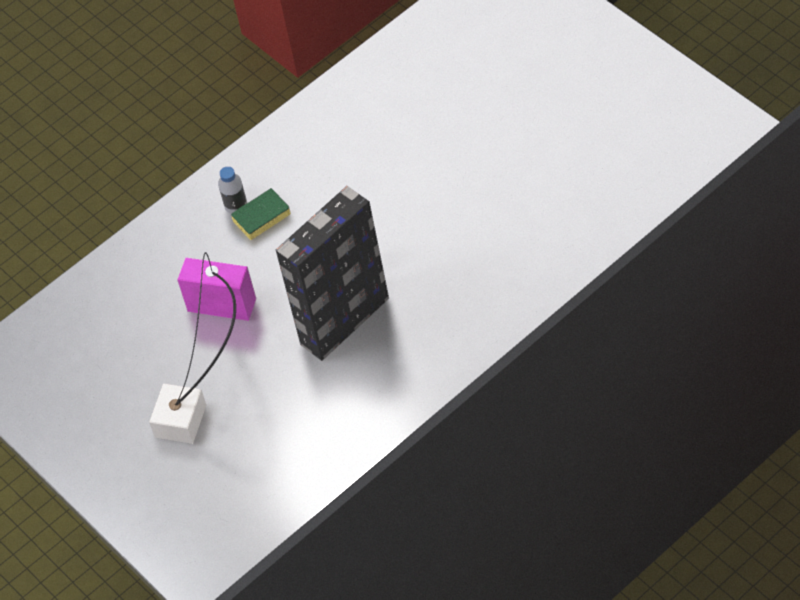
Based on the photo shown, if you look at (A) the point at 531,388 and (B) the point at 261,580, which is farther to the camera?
(A) the point at 531,388

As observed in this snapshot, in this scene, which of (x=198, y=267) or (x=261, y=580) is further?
(x=198, y=267)

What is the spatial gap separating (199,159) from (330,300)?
5.395ft

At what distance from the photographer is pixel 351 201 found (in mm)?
4428

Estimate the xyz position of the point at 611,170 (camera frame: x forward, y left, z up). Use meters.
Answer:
(4.791, -0.414, 0.253)

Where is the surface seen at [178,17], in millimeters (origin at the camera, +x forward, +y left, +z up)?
(6356, 575, 733)

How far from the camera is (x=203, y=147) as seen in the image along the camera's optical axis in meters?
6.094

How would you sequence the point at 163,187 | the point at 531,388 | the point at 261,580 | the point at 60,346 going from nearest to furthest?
the point at 261,580 < the point at 531,388 < the point at 60,346 < the point at 163,187

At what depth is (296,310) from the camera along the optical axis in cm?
452.1

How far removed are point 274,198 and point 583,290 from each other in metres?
0.763

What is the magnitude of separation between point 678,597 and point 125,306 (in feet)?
4.520

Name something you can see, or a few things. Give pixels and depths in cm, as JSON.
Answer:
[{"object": "bottle", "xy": [231, 189], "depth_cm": 477.3}, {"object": "sponge", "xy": [261, 213], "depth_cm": 479.6}]

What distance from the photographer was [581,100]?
16.080 ft

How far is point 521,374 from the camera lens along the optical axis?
4329 mm

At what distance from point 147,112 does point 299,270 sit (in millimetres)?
1915

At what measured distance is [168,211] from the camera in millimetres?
4857

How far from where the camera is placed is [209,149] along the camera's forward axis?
608.8 cm

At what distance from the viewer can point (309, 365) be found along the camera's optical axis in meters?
4.607
